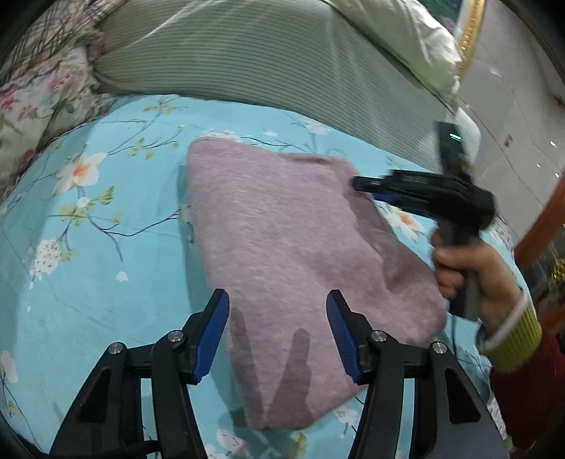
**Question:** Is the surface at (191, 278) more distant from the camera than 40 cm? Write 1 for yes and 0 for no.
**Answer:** 0

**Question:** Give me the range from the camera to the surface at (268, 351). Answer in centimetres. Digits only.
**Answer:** 12.4

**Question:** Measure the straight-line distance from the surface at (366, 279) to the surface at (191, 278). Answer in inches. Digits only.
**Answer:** 6.5

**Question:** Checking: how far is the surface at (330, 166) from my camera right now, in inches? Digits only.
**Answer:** 12.3

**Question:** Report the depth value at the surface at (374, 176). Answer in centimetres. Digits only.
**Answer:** 43.2

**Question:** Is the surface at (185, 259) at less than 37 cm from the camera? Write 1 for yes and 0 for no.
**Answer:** 1

